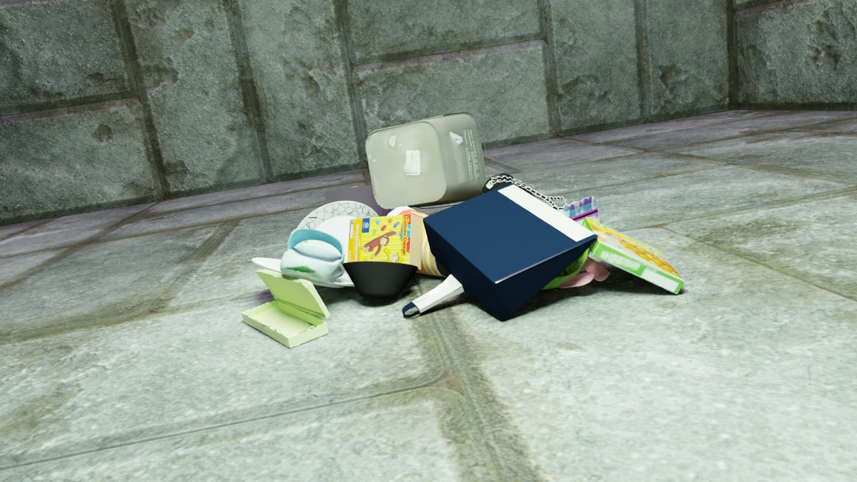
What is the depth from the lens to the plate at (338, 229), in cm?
123.6
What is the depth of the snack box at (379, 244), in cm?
106.4
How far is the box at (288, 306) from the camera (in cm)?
94.6
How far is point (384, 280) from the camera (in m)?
0.972
